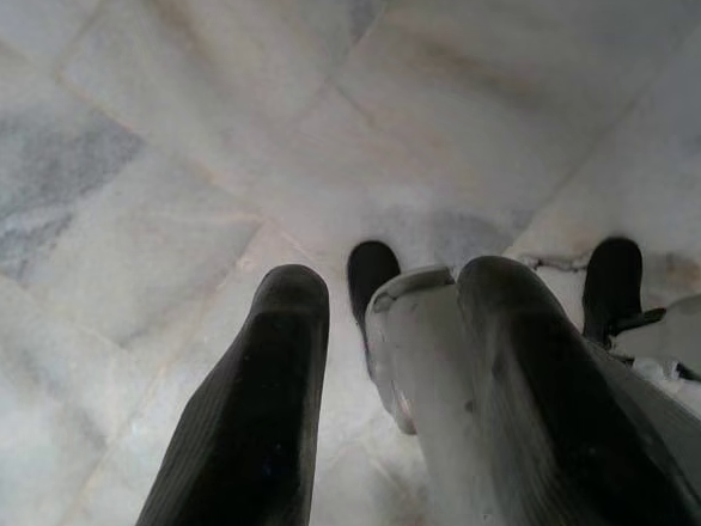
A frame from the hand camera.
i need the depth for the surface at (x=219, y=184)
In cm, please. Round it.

Approximately 61 cm

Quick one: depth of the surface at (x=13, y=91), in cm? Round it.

Approximately 60 cm

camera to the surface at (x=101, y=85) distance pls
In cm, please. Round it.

Approximately 60 cm

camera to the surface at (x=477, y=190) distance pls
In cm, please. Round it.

Approximately 62 cm

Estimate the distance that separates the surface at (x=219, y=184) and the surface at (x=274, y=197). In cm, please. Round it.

Approximately 7 cm

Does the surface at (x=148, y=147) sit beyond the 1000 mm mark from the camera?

No

